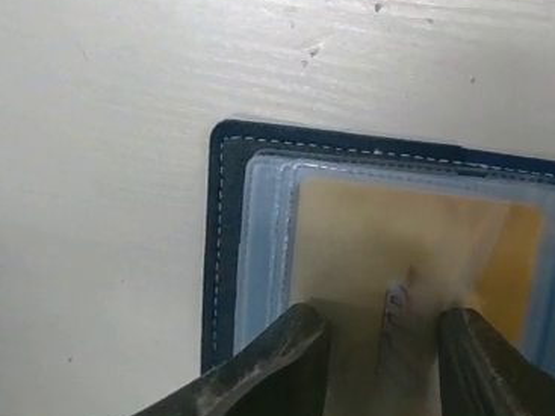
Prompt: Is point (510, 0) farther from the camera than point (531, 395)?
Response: Yes

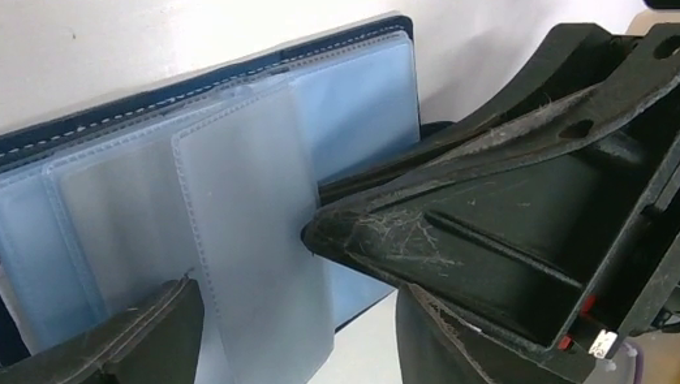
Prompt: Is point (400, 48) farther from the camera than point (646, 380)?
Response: No

